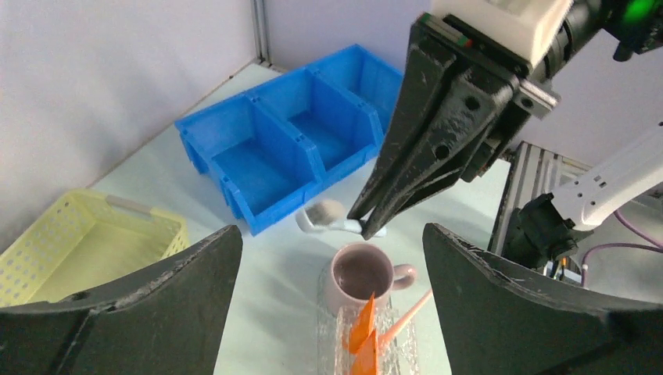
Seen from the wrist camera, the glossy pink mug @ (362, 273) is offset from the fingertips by 0.05m to the right.
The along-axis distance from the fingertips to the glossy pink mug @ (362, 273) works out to 0.16m.
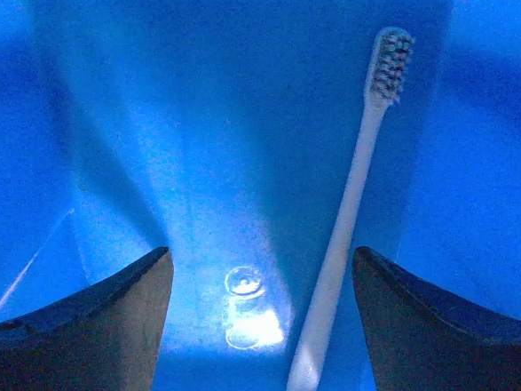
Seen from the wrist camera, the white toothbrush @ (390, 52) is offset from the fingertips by 0.04m to the right.
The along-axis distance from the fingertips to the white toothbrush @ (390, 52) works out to 0.03m.
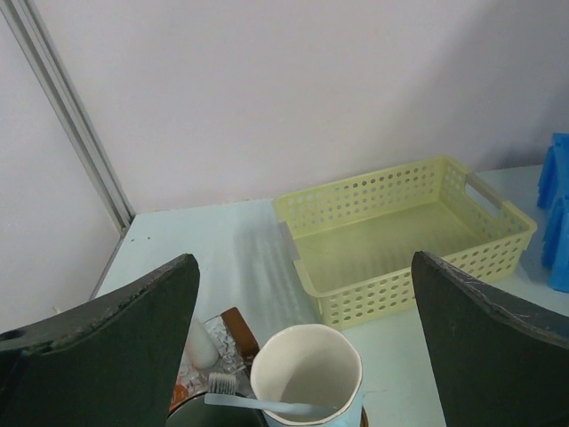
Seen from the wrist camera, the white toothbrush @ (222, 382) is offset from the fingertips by 0.05m to the left.
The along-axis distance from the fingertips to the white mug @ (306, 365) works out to 0.03m.
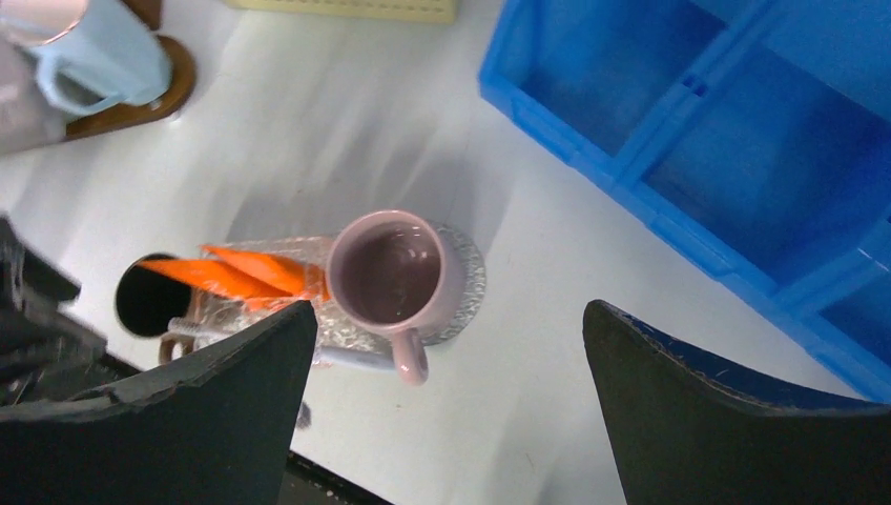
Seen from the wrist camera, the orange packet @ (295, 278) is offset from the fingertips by 0.11m to the left.
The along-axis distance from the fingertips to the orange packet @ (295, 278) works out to 0.12m.
